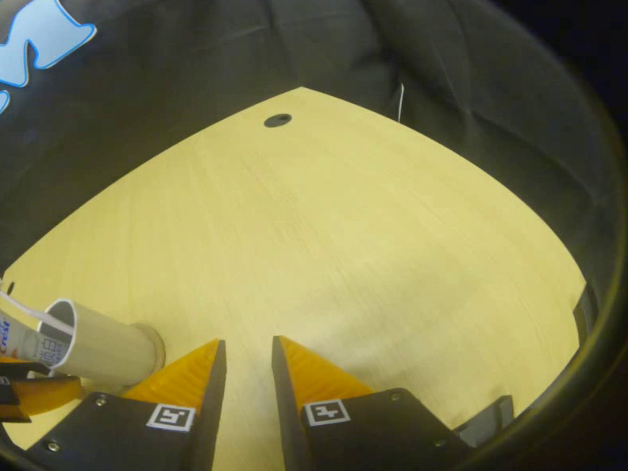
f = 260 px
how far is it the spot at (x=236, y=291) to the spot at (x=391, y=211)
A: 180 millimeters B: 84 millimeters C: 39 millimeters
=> A
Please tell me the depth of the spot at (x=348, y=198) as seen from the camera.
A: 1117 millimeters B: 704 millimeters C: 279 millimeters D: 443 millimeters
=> C
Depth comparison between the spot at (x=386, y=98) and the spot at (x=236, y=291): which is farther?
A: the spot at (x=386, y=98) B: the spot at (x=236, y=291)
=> A
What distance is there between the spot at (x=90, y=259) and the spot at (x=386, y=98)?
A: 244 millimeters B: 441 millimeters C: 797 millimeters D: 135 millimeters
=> C
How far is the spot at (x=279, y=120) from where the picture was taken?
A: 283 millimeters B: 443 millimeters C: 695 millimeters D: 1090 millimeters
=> B
